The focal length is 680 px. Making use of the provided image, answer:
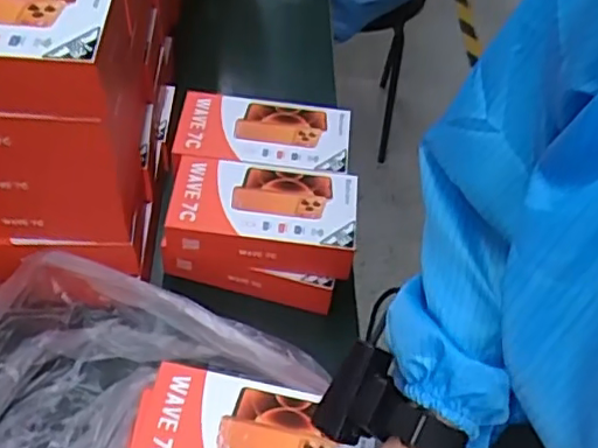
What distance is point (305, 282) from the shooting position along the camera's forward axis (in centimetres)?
68.8

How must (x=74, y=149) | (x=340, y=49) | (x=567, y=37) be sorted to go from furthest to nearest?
1. (x=340, y=49)
2. (x=74, y=149)
3. (x=567, y=37)

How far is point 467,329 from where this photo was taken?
0.445m

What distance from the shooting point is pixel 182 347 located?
664 millimetres

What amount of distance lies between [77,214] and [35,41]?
18.0 centimetres

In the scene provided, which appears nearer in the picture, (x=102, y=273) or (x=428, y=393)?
(x=428, y=393)

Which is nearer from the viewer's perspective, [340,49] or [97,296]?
[97,296]

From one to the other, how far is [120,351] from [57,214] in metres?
0.162

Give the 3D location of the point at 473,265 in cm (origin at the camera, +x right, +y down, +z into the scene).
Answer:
(11.4, 2.7, 44.9)

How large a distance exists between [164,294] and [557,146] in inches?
15.28

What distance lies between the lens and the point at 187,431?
20.66 inches

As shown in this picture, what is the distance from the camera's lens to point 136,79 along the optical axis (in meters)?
0.672

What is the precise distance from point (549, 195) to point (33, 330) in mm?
467

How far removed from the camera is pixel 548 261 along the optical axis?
29.8cm

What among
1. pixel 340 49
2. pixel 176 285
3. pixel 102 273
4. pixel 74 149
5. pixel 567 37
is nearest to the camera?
pixel 567 37

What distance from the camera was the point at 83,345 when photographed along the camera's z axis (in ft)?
2.146

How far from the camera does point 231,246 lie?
0.655m

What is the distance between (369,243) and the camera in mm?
1697

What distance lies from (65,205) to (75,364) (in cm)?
17.6

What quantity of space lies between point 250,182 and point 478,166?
294 millimetres

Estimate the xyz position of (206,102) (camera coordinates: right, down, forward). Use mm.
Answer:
(-104, -137, 750)

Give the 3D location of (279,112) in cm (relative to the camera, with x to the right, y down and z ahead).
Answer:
(-2.2, -12.2, 73.9)
